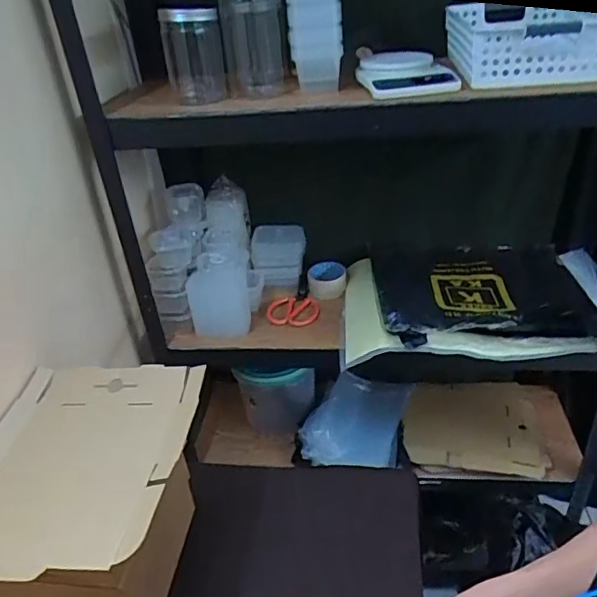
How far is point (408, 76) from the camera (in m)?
0.832
